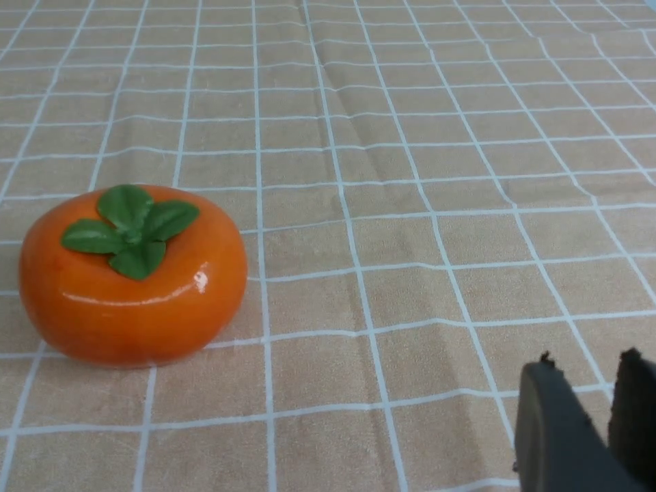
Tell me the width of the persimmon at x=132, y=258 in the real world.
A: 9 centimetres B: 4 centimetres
A: 9 centimetres

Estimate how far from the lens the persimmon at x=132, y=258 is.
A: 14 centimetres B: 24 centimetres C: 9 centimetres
B: 24 centimetres

